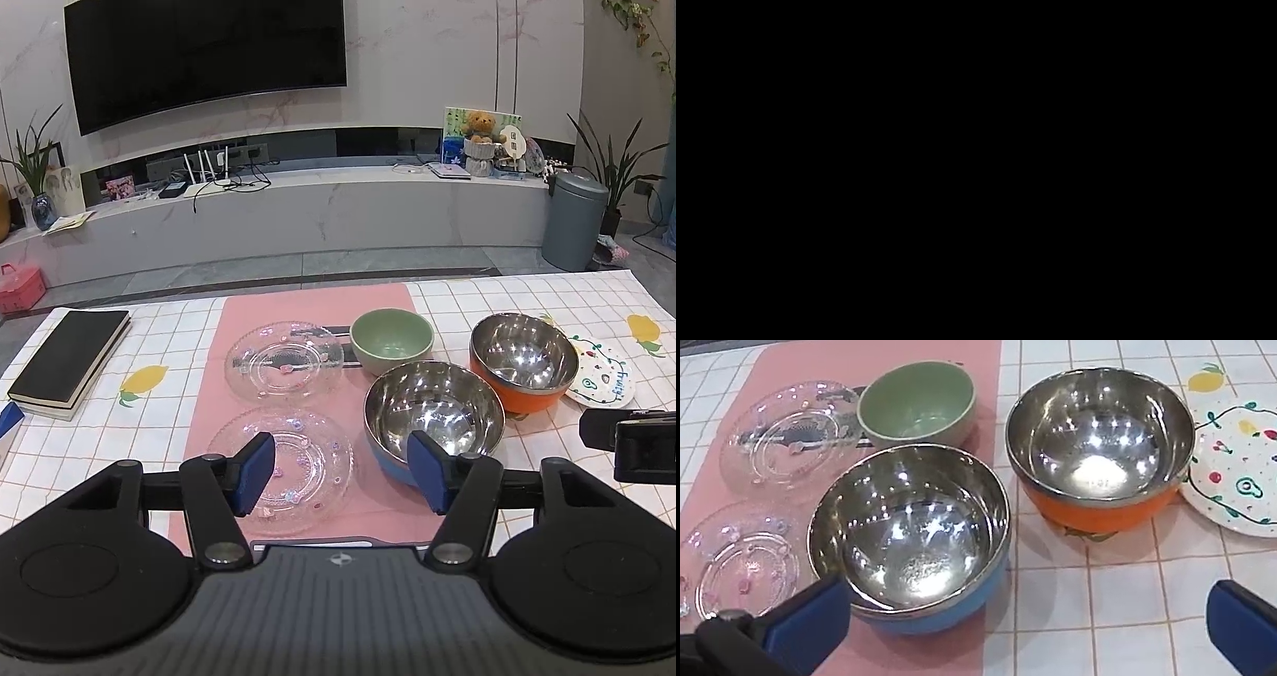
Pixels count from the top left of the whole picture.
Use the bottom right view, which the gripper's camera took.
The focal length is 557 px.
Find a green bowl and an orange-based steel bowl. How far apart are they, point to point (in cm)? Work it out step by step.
Green bowl: pixel (917, 405), depth ≈ 47.8 cm
Orange-based steel bowl: pixel (1098, 457), depth ≈ 40.3 cm
Difference across the image ≈ 15.4 cm
Depth difference = 47.8 − 40.3 = 7.5 cm
Total distance = √(difference across the image² + depth difference²) = √(15.4² + 7.5²) = 17.1 cm
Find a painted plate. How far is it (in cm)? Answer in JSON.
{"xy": [1265, 472], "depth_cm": 41.7}
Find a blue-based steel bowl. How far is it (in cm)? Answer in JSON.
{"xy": [910, 531], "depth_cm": 36.7}
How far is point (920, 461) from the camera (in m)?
0.372
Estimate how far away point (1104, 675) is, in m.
0.325
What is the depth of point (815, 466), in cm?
47.0
